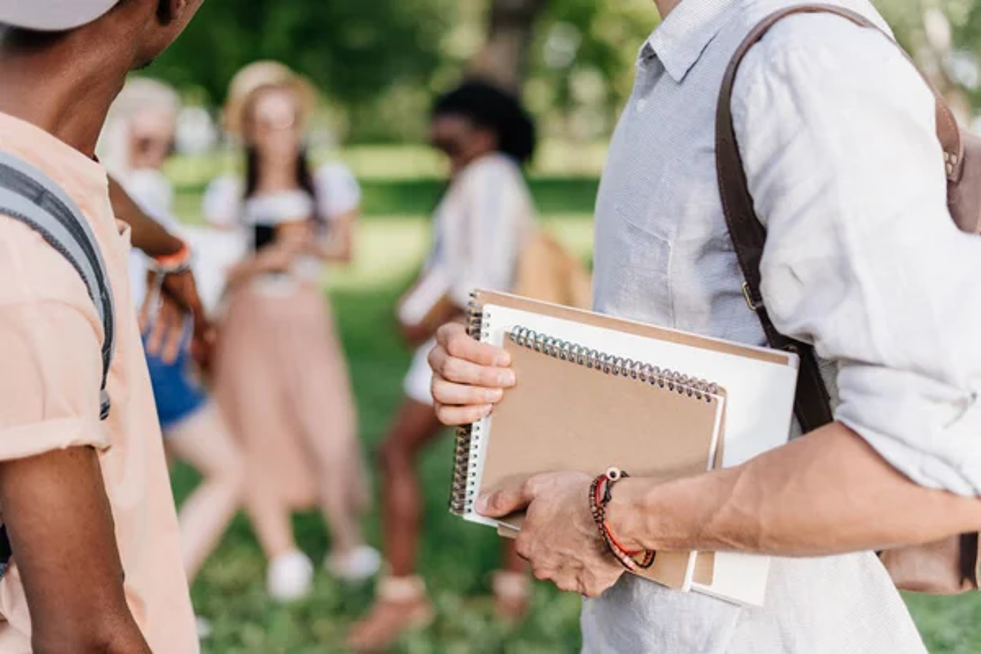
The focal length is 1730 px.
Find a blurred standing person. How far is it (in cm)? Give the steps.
Location: (442, 298)
Edge pixels: (393, 641), (491, 87)
Size in the image = √((491 − 393)² + (641 − 87)²) = 563 px
Physical size ≈ 156.8 cm
Distance = focal length × physical size / size in the image = 1730 × 156.8 / 563 = 481.8 cm
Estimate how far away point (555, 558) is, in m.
2.410
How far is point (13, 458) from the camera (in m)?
2.171
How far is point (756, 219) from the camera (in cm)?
227.5
